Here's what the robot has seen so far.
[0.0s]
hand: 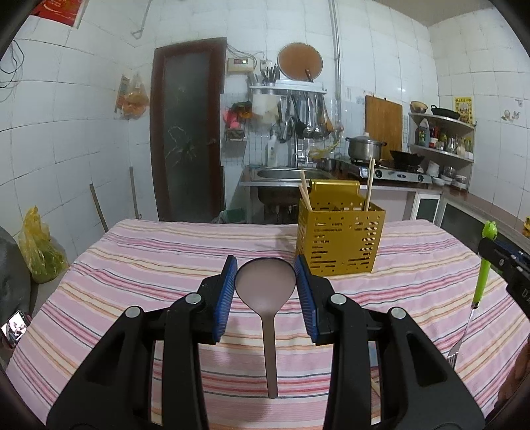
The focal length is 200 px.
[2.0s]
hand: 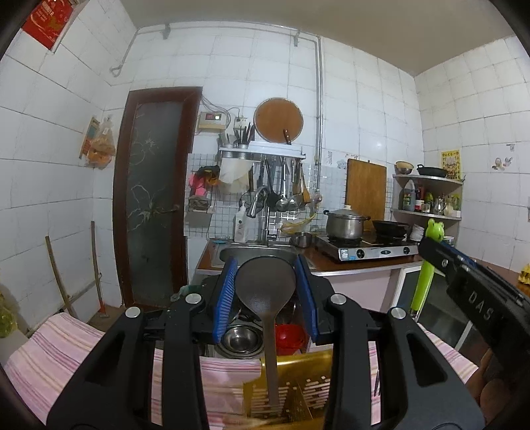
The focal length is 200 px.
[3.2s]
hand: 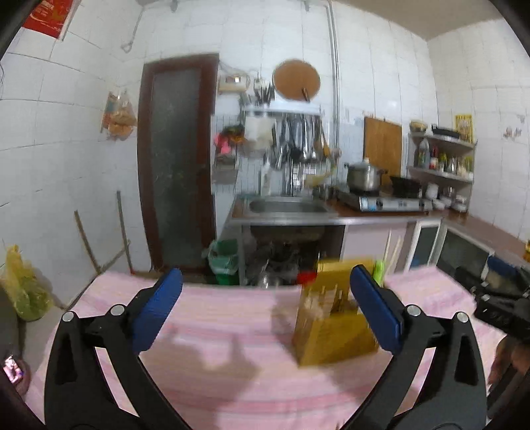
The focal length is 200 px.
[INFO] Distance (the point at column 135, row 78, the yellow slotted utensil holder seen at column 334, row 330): 1.97 m
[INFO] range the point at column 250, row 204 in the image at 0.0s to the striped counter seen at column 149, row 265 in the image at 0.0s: 0.88 m
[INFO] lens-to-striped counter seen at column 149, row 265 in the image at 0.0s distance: 0.36 m
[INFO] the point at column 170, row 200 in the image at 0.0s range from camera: 1.71 m
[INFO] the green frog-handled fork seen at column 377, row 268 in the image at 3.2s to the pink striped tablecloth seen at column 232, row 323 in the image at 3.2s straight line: 0.29 m
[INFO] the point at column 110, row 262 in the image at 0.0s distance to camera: 0.34 m
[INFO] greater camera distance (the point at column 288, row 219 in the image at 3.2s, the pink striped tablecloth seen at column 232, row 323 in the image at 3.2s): the point at column 288, row 219 in the image at 3.2s
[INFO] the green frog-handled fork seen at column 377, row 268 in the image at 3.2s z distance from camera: 0.30 m
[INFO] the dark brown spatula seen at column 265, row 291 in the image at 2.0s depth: 0.11 m
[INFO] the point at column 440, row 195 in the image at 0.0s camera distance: 1.16 m
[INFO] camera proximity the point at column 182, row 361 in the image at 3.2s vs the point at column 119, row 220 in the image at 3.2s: the point at column 182, row 361 in the image at 3.2s
